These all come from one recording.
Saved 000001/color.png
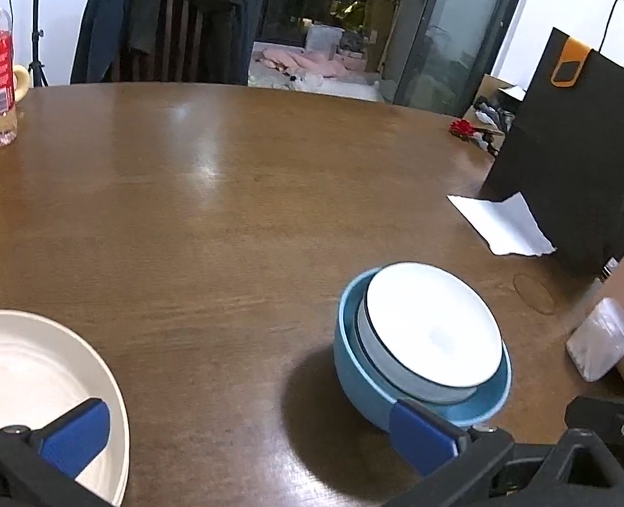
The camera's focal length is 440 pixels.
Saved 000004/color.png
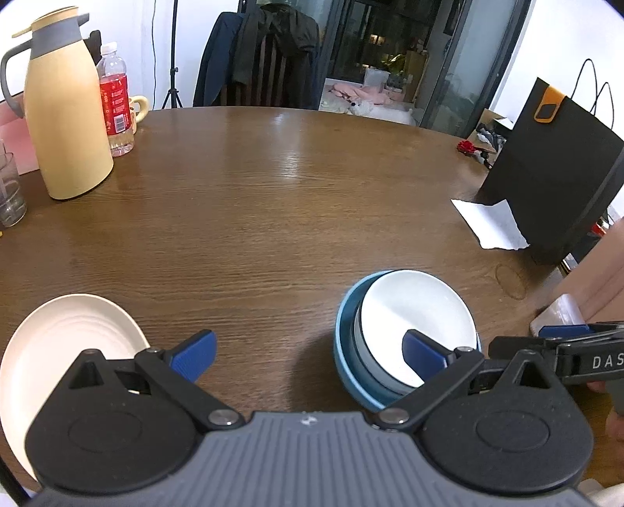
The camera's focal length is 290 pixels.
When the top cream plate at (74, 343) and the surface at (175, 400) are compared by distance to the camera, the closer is the surface at (175, 400).
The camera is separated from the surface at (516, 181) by 0.51 m.
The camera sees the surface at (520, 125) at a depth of 0.47 m.
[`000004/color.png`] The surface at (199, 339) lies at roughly 0.12 m from the camera.
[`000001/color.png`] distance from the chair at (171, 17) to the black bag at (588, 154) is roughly 1.23 m
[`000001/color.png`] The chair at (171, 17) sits 1.21 m from the camera.
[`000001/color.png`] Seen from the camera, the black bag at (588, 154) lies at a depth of 0.58 m.
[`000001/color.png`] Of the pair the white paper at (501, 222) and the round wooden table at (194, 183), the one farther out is the white paper.
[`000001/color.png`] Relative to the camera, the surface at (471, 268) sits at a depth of 0.55 m.
